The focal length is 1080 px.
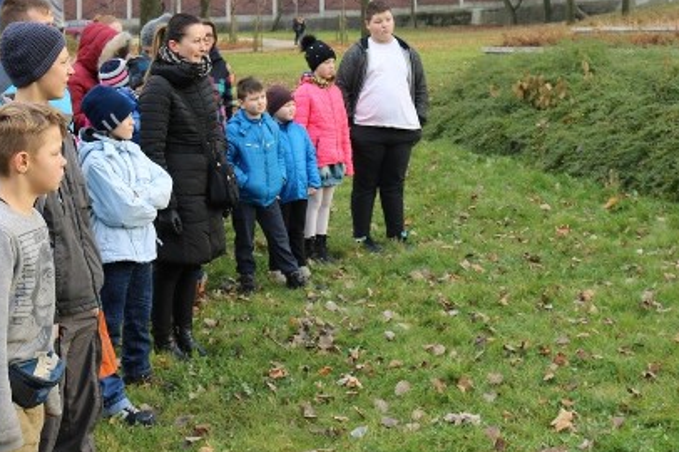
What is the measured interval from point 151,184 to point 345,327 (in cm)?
213

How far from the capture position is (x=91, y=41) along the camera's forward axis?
691 centimetres

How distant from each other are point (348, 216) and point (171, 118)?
14.1 feet

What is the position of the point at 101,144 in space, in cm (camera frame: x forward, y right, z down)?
(573, -127, -43)

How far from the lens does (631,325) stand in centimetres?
727

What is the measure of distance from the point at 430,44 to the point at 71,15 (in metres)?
33.2

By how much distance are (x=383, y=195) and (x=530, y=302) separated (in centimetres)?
220

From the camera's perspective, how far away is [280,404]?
620 cm

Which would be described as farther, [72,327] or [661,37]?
[661,37]

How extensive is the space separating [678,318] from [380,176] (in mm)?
3100

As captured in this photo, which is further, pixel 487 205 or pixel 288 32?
pixel 288 32

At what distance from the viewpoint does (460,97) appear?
585 inches

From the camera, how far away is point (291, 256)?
826cm

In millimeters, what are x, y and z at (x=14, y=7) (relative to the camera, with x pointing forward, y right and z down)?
(5125, -1561, -1048)

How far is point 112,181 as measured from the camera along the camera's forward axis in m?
5.63

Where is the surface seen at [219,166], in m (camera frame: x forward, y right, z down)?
(6.72, -0.75, -0.37)

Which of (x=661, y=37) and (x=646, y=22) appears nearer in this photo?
(x=661, y=37)

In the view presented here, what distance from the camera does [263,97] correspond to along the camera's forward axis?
7912mm

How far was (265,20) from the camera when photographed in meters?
56.8

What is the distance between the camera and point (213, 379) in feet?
21.1

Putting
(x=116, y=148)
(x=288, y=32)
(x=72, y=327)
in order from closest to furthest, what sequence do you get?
(x=72, y=327) < (x=116, y=148) < (x=288, y=32)

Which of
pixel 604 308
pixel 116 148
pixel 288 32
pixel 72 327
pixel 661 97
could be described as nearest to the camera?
pixel 72 327

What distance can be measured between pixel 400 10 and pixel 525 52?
38.4m
